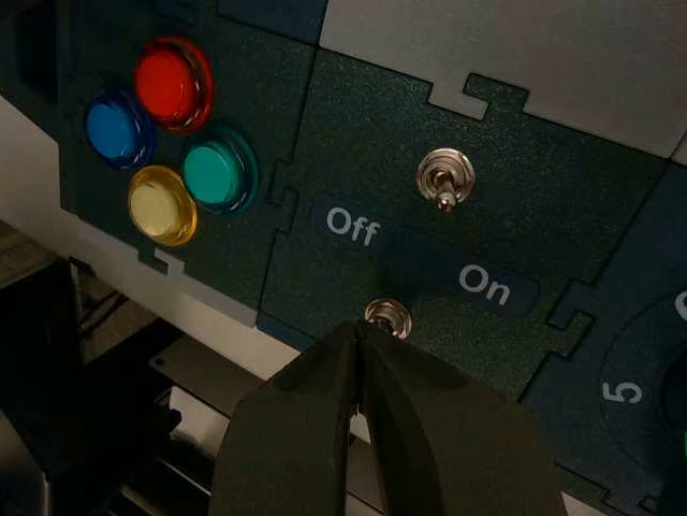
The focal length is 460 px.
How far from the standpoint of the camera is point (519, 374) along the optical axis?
0.150 metres

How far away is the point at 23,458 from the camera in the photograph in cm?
26.8

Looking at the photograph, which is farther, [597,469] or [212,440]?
[212,440]

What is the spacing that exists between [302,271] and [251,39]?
80 millimetres

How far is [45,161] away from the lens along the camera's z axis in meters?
0.329

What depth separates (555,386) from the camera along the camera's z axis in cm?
14.6

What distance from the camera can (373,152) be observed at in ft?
0.468

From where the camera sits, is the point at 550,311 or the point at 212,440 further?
the point at 212,440

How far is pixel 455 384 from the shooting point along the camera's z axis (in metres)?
0.091

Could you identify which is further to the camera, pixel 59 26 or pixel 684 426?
pixel 59 26

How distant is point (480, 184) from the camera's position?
0.134m

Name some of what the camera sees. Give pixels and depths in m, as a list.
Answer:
- glossy domed buttons [167,83]: 0.153 m

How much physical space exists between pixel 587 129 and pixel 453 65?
39 mm

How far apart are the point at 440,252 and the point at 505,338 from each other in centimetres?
3.5

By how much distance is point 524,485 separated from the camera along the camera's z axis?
2.75 inches

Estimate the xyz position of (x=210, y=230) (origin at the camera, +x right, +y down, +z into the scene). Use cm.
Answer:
(-5.2, -1.1, 17.8)

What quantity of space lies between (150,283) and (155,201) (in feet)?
0.568

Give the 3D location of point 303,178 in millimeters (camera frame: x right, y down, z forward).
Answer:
(-14, -27, 155)
